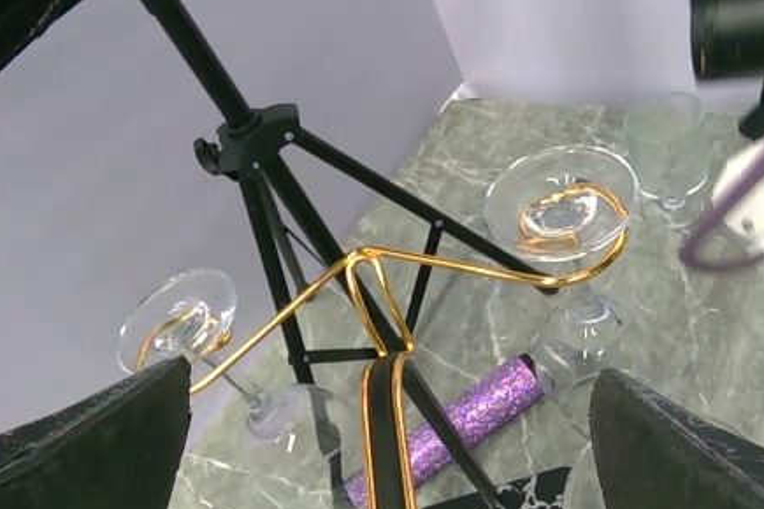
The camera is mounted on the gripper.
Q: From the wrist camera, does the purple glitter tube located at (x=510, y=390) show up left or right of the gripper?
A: right
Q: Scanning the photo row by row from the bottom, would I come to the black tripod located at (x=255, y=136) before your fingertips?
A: no
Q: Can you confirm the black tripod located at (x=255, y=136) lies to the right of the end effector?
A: no
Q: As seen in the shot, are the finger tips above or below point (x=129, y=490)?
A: above
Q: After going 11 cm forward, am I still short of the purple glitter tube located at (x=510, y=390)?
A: yes
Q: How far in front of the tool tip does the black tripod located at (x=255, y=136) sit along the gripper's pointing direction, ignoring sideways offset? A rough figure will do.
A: 0.29 m
